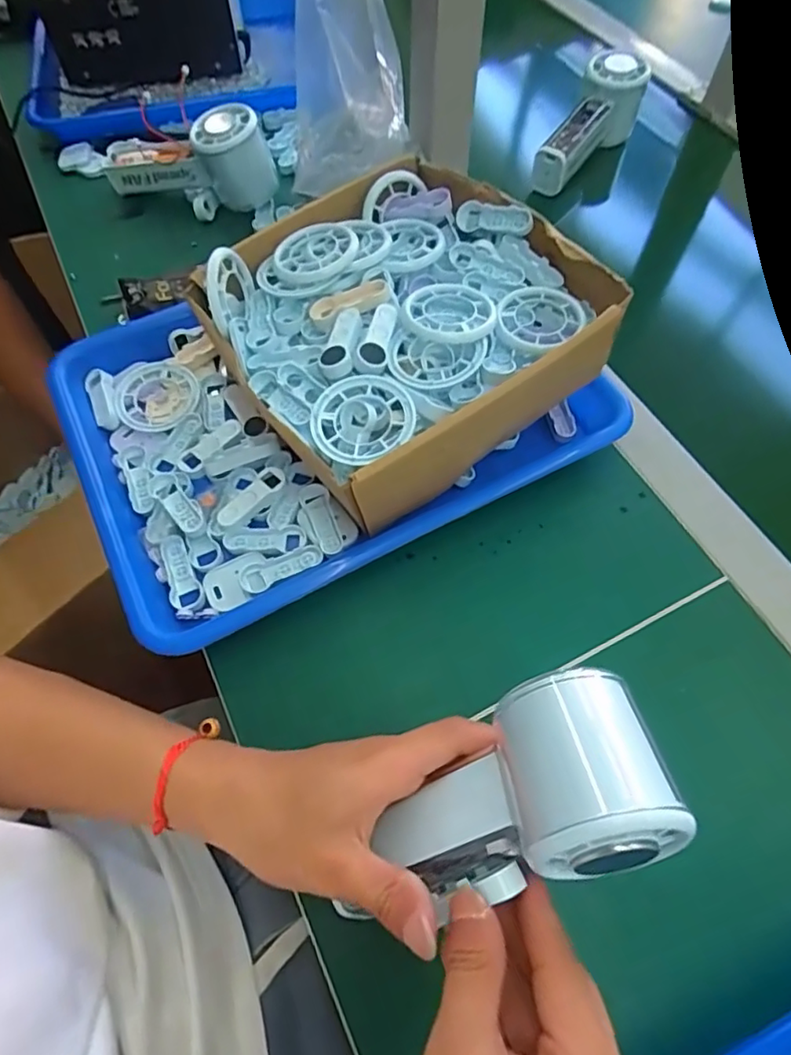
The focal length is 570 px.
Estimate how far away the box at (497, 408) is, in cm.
37.4
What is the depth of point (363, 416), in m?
0.315
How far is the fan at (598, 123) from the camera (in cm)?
53.2
